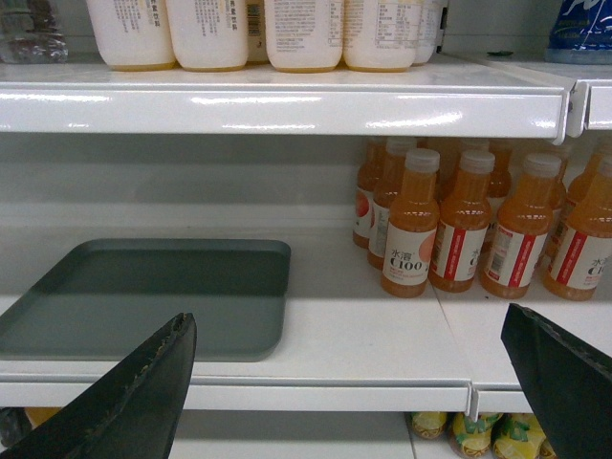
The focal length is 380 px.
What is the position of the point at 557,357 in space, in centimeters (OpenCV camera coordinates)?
(5.2, 2.6, 8.1)

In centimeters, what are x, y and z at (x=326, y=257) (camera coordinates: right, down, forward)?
(2.2, 3.6, 60.7)

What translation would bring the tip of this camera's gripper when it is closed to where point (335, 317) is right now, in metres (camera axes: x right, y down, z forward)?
(0.020, 0.082, 0.383)

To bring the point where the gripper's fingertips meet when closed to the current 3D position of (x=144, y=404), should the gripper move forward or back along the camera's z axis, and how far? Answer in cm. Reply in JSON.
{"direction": "back", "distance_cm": 2.7}

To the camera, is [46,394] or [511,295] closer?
[46,394]

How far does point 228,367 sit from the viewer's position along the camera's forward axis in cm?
40.8

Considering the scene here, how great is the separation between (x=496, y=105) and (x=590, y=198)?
0.326 meters

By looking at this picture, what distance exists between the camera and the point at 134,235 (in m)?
0.668

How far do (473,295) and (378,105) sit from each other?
1.235ft

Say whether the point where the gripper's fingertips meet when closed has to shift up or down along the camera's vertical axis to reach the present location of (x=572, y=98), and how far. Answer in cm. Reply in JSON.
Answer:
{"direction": "up", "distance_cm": 11.2}

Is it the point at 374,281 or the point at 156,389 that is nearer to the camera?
the point at 156,389

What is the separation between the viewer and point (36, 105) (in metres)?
0.241

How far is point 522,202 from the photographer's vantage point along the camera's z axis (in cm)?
47.7

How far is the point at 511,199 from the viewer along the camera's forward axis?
48.8cm

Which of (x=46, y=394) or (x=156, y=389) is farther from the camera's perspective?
(x=46, y=394)

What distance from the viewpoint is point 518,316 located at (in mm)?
94

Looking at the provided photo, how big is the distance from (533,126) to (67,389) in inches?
19.15

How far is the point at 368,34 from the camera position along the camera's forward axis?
299mm

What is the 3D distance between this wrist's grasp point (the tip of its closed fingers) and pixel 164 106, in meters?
0.201

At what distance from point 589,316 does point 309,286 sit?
0.370 m

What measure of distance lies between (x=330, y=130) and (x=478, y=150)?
29.4 centimetres

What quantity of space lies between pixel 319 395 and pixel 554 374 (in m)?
0.341

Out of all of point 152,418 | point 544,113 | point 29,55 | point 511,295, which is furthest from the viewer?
point 511,295

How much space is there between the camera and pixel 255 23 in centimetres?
32.2

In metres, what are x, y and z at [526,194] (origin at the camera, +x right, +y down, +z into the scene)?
(0.266, -0.051, 0.472)

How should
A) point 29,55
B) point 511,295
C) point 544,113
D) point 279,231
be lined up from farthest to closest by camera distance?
point 279,231 > point 511,295 > point 29,55 > point 544,113

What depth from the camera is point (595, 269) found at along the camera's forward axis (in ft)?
1.615
